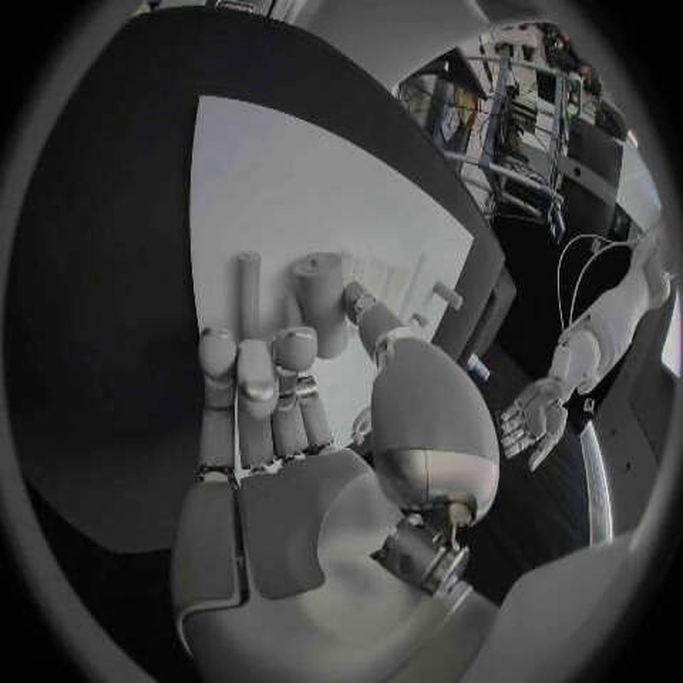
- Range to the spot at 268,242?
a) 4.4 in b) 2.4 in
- a) 4.4 in
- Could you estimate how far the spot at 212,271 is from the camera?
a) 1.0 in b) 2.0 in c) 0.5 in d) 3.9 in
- d) 3.9 in
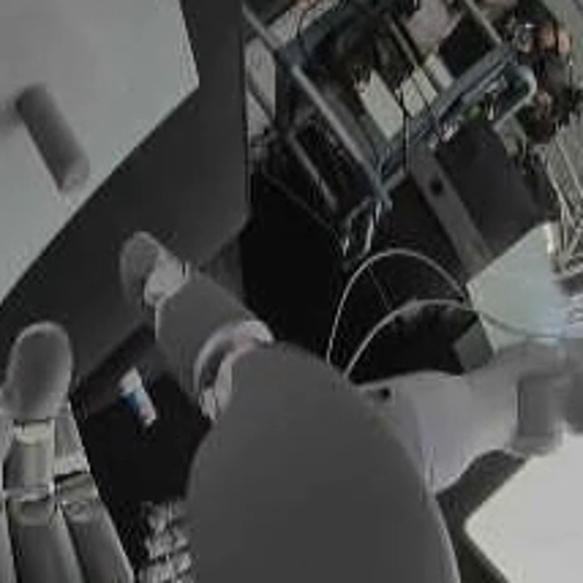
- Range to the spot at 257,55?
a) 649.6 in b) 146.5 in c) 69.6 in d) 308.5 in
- c) 69.6 in
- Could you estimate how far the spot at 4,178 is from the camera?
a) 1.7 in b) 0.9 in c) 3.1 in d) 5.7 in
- d) 5.7 in
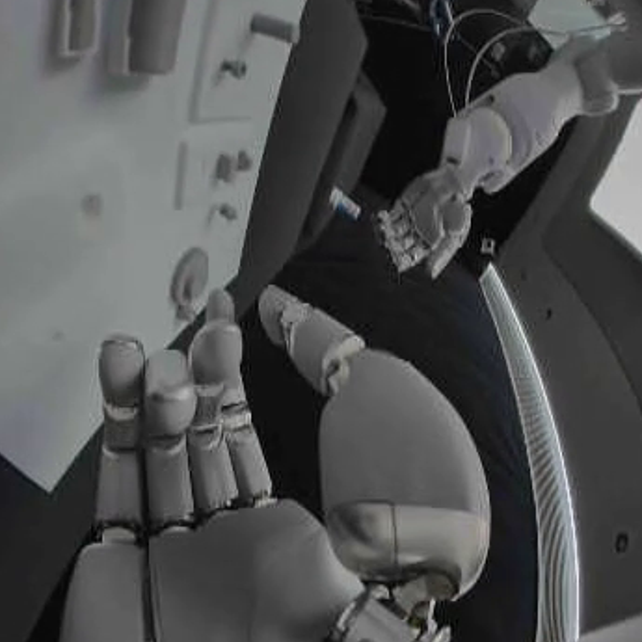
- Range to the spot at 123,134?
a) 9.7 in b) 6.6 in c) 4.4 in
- c) 4.4 in
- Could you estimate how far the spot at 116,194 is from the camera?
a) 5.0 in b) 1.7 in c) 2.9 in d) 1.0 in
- a) 5.0 in
